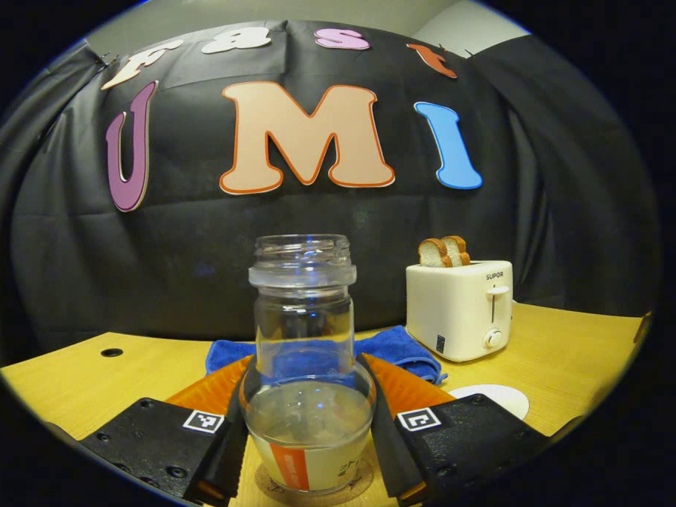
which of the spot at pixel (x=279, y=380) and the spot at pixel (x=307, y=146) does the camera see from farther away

spot at pixel (x=307, y=146)

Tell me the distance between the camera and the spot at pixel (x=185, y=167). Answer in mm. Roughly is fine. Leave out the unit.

394

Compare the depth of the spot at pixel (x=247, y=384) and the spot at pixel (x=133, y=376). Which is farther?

spot at pixel (x=133, y=376)

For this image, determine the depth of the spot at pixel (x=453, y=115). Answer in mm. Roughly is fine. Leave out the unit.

503

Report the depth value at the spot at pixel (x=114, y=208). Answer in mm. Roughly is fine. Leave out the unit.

358

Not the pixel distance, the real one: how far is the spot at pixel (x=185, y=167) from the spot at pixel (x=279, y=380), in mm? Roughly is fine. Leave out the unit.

506

